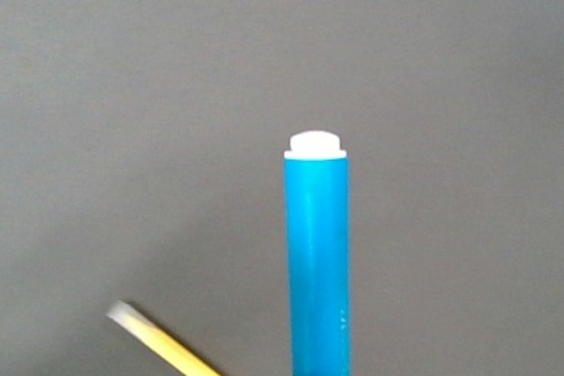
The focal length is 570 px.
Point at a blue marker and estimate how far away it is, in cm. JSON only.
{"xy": [315, 163], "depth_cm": 12.6}
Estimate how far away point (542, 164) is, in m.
0.429
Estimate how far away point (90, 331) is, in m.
0.456
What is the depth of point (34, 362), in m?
0.463
